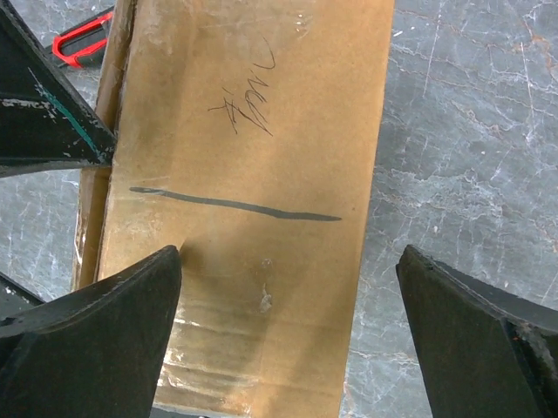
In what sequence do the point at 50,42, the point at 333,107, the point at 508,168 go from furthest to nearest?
the point at 50,42
the point at 508,168
the point at 333,107

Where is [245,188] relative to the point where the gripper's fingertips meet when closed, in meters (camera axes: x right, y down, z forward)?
(-0.018, -0.026, 0.004)

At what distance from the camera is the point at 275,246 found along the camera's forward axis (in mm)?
152

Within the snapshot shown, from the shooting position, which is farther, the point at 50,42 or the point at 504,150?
the point at 50,42

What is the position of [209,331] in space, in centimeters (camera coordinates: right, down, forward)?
(-2.8, 5.0, 15.4)

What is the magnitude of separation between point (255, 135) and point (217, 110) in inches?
0.75

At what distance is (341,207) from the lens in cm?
15.1

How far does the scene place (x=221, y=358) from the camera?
0.153 meters

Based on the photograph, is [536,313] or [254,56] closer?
[536,313]

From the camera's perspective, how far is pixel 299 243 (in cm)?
15.1

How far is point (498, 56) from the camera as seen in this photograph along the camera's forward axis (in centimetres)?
30.5

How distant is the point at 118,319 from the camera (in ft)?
0.317

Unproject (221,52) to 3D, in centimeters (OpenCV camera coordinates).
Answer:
(-2.4, -6.5, 15.6)

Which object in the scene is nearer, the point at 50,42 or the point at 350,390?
the point at 350,390

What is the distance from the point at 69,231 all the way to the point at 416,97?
0.310 m

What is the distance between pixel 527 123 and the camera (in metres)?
0.302

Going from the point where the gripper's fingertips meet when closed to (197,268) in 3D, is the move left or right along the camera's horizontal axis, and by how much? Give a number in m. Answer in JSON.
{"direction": "left", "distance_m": 0.037}

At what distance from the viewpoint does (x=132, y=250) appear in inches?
6.25

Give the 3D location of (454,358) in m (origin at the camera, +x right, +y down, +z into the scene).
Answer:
(0.046, 0.039, 0.096)

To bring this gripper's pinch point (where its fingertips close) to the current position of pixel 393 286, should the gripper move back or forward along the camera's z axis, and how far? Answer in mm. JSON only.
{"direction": "forward", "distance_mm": 155}

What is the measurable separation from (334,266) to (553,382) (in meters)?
0.093

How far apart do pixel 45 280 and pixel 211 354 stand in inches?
9.31

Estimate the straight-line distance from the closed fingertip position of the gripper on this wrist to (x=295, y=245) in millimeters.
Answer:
4

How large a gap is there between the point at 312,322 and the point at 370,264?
16.8 cm

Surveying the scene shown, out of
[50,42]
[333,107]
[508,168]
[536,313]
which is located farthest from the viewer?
[50,42]

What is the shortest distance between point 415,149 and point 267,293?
0.693 feet

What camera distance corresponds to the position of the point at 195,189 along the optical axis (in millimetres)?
156
